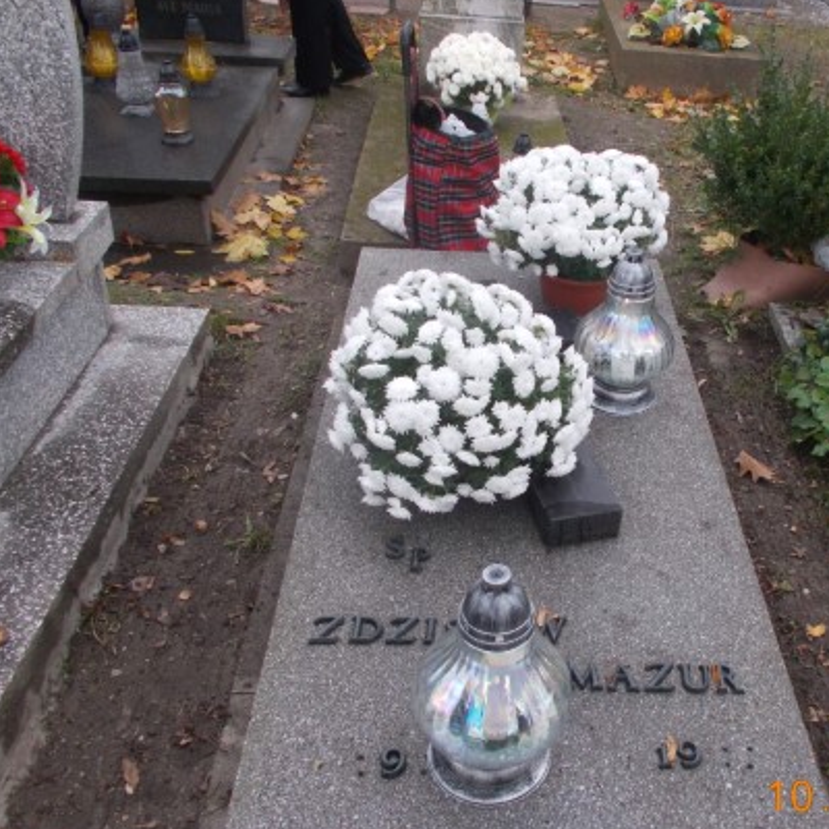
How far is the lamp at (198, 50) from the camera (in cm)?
389.7
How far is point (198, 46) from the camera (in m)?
3.83
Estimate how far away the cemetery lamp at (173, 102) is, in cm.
345.0
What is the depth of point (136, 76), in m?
3.63
